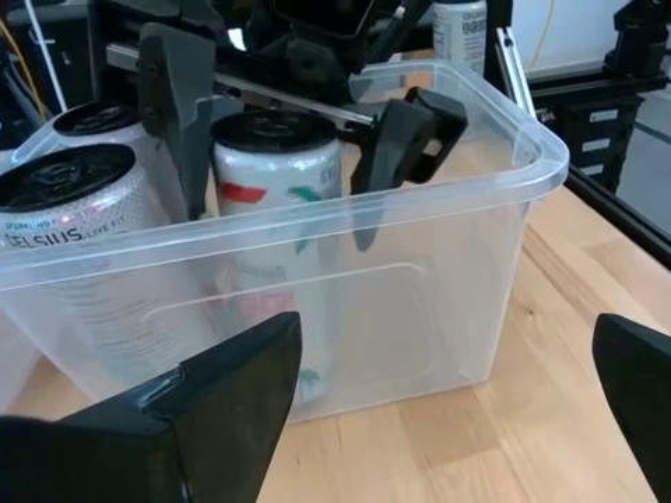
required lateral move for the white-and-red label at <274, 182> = left
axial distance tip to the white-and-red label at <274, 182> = 8 cm
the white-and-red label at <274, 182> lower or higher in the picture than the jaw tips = higher
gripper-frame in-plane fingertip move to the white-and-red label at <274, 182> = 6 cm left, 2 cm up
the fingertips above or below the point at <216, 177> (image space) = below
